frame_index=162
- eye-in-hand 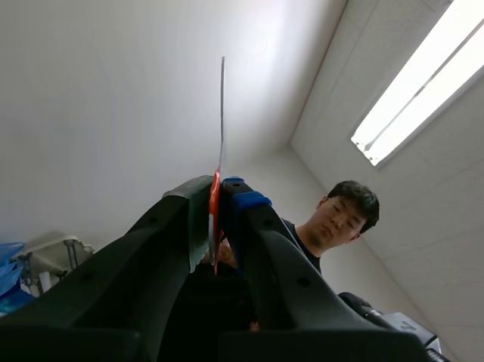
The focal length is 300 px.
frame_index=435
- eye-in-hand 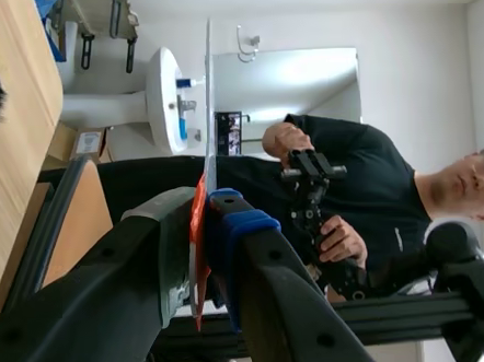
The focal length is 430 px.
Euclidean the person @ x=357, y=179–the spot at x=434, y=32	1.63 m
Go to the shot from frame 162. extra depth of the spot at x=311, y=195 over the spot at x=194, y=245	2.30 m
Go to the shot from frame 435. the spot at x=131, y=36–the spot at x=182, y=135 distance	0.55 m
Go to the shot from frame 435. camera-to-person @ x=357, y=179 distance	1.01 m
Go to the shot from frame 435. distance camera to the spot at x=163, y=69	2.02 m
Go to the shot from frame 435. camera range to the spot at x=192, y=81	2.31 m
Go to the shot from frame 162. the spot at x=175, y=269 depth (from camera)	0.09 m
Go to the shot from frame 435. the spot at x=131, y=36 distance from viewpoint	2.15 m
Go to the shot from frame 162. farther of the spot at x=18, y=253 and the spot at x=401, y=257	the spot at x=401, y=257
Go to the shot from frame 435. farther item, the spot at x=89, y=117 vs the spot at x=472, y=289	the spot at x=89, y=117
